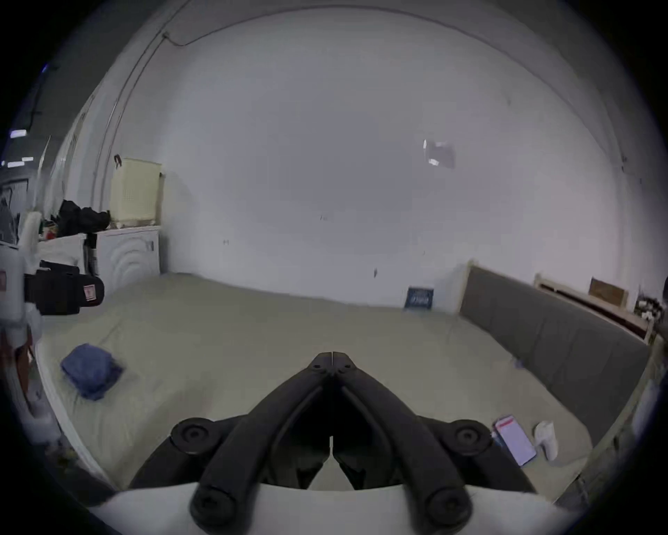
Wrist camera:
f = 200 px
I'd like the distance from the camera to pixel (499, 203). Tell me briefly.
Roughly 101.5 cm.

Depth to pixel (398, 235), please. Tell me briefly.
Somewhere near 110.3 cm.

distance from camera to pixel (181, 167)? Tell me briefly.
It's 109.0 cm away.

